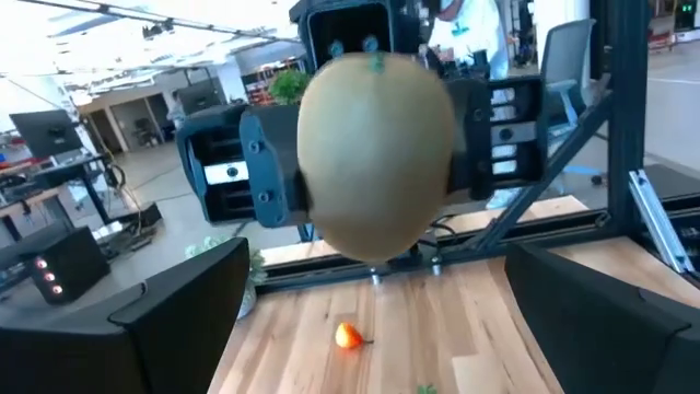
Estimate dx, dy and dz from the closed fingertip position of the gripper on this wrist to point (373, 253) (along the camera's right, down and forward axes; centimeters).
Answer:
(-0.3, 0.0, 1.3)

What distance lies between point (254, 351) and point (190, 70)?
534.6 cm

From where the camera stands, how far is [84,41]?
13.978 feet

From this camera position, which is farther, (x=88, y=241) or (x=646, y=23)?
(x=88, y=241)

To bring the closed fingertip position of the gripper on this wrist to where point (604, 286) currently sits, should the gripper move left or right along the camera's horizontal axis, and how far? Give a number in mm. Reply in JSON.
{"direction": "right", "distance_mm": 43}

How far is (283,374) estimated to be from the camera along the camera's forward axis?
1.568 feet

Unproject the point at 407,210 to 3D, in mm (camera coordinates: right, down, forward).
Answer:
(18, 4, 115)

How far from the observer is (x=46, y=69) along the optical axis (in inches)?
160.79

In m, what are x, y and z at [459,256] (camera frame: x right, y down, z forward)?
(0.187, 0.099, 0.614)

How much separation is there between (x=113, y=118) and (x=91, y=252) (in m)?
2.538

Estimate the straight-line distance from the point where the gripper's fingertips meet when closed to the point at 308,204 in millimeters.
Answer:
31

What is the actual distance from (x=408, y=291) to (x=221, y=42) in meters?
5.192

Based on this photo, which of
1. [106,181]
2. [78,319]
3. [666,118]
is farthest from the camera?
[106,181]

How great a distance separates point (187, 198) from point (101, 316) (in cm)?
537.5

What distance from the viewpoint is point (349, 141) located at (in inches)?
4.14

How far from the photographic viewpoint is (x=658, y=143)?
281.0cm

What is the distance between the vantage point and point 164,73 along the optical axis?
16.348 feet

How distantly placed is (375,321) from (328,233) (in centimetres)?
44.9

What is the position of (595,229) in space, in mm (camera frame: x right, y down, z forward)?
(396, 48, 570)

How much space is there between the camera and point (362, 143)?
105 mm

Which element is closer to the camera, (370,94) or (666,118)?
(370,94)

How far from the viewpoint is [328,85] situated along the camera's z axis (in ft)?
0.345

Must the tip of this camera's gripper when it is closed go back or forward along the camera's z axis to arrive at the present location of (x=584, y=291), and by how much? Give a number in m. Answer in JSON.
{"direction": "back", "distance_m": 0.035}

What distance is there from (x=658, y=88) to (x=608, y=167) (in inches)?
150.42

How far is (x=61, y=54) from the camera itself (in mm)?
4182

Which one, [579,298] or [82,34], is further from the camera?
[82,34]

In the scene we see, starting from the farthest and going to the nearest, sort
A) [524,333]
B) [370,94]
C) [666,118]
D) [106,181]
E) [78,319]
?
[106,181], [666,118], [524,333], [370,94], [78,319]
